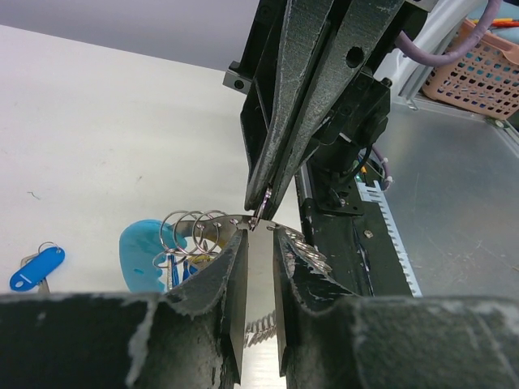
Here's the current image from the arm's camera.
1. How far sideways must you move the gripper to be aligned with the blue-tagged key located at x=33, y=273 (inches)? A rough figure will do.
8 inches left
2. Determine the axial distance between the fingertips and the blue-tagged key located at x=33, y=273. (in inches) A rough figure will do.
2 inches
